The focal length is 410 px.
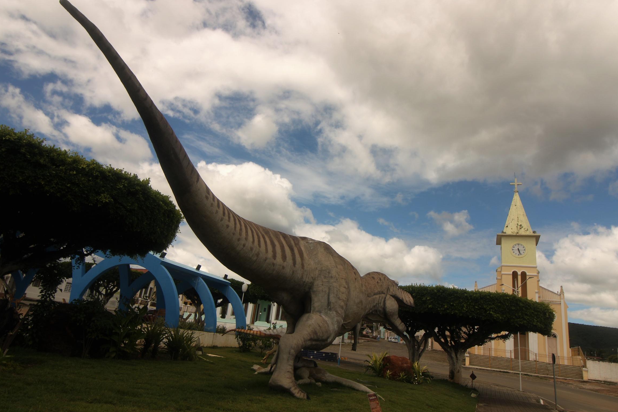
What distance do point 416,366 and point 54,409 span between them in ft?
45.5

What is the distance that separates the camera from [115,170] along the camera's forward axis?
10443mm

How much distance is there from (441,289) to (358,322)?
10359 mm

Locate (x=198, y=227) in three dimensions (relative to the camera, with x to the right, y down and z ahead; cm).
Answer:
(-146, 28, 550)

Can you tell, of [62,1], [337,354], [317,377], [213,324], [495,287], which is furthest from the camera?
[495,287]

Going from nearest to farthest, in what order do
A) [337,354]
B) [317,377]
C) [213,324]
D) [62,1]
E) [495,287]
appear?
1. [62,1]
2. [317,377]
3. [213,324]
4. [337,354]
5. [495,287]

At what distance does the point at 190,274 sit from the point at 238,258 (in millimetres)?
16130

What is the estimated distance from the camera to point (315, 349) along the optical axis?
7.14 meters

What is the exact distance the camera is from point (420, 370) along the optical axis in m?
16.9

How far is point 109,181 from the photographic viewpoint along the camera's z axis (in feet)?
33.6

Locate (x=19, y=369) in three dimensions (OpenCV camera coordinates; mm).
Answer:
(-4790, 2721, 6967)

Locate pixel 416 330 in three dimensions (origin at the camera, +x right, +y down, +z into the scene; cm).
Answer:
(553, 642, 2100)

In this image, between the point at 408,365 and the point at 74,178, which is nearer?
the point at 74,178

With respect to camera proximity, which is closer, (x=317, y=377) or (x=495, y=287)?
(x=317, y=377)

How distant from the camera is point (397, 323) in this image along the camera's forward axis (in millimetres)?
9649

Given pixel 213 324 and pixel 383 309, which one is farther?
pixel 213 324

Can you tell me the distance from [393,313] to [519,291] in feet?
119

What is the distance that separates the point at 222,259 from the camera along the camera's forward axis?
6.06m

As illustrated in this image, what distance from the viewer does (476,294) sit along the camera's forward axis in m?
17.3

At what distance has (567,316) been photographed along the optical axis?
39.4 metres

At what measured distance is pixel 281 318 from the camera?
173ft

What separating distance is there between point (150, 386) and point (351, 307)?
383 cm

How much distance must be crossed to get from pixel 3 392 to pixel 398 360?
1333 cm
